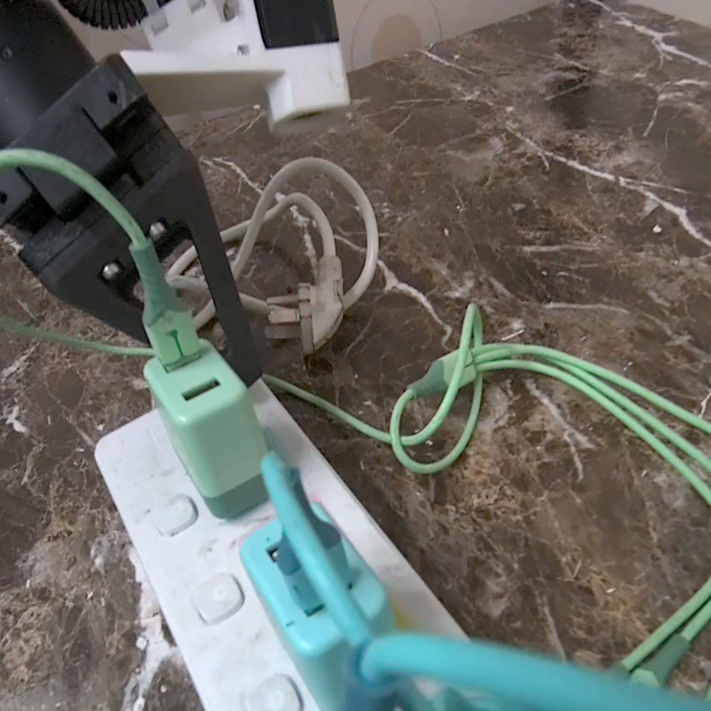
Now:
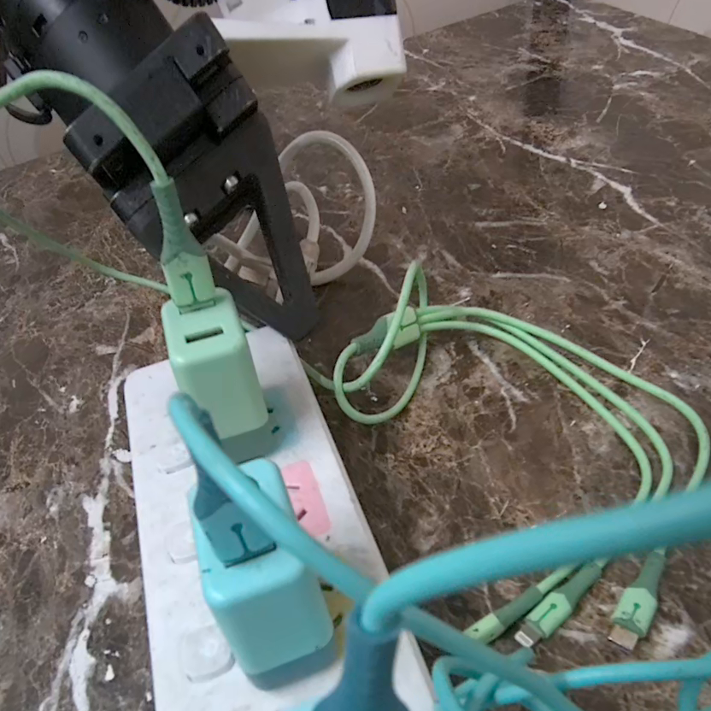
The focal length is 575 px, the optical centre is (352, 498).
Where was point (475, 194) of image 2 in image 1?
[520, 215]
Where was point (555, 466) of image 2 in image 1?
[629, 521]
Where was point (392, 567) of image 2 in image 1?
[466, 632]
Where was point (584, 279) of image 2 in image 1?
[643, 311]
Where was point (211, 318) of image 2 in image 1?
moved
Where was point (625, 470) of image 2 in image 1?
[704, 527]
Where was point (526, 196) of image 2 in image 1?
[575, 218]
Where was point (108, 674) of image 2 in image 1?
out of view
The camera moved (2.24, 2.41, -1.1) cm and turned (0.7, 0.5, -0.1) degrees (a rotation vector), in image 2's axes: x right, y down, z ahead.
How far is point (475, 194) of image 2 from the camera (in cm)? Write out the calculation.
Match in image 1: (520, 215)
Lens distortion: small, but non-square pixels can throw off triangulation
Depth ≈ 37.3 cm
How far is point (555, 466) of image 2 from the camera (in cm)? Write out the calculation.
Match in image 1: (629, 521)
Lens distortion: small
Without the rotation = (629, 521) rotated by (-0.7, -0.5, 0.1) degrees = (623, 528)
Shift in x = 623 - 555 = 68 px
Pixels from centre = 623 - 352 = 271 px
Depth = (focal length × move right - pixels from centre × move ahead) / shift = (575 × 2.24 - 271 × (-1.1)) / 68 = (1288 - (-298.1)) / 68 = 1586.1 / 68 = 23.3 cm
